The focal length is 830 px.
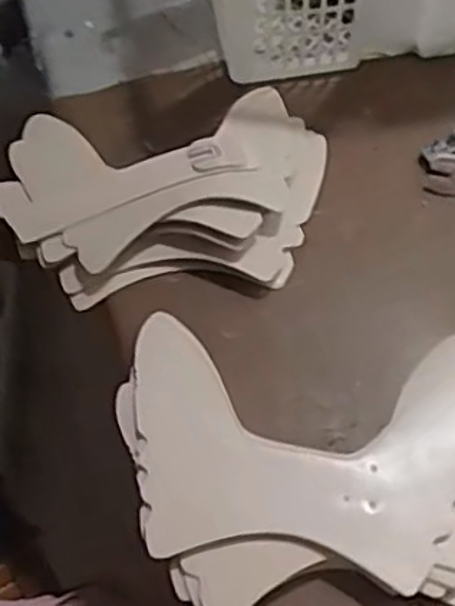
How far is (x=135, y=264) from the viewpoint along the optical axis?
1.865 feet

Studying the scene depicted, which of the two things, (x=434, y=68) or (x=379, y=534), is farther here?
(x=434, y=68)

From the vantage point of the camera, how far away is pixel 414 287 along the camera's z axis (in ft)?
1.851

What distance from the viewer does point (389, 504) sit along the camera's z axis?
0.463 m

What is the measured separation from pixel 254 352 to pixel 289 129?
18.7 cm

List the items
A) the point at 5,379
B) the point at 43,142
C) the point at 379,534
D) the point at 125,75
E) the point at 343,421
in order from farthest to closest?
the point at 5,379, the point at 125,75, the point at 43,142, the point at 343,421, the point at 379,534

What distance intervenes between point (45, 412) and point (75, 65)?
26.58 inches

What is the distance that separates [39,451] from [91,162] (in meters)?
0.741

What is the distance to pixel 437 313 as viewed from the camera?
1.803ft

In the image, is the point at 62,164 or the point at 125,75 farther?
the point at 125,75

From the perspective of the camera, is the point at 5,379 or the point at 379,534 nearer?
the point at 379,534

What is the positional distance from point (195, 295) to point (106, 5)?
311 mm

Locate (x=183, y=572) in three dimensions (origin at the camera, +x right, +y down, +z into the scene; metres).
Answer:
(-0.024, 0.145, 0.455)

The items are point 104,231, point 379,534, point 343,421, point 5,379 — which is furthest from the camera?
point 5,379

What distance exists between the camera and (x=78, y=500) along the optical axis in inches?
48.61

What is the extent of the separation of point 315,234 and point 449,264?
0.096 meters

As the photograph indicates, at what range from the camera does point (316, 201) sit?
0.595 meters

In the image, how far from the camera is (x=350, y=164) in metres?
0.620

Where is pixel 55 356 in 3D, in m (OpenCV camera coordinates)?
(-0.259, 0.080, 1.263)

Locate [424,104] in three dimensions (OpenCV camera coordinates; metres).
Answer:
(0.157, -0.159, 0.651)

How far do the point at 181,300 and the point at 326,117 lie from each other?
0.662 feet

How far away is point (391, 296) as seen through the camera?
56.1 cm

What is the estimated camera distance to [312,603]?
453 mm
